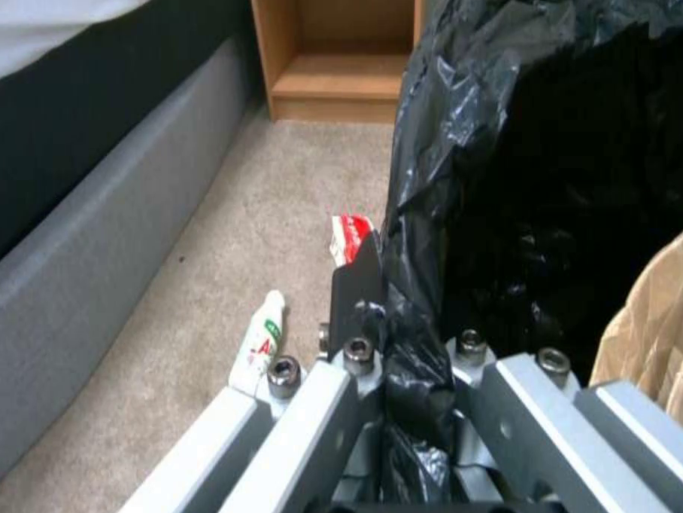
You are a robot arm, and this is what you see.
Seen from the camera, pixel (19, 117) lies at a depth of 41.9 centimetres.
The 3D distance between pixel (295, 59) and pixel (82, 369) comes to 79.7 centimetres.
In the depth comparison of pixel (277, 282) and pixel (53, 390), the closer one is pixel (53, 390).
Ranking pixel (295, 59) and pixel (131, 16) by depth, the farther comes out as pixel (295, 59).
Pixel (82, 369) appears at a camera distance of 53.3 centimetres.
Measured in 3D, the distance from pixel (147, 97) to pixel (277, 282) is 31.8 centimetres.
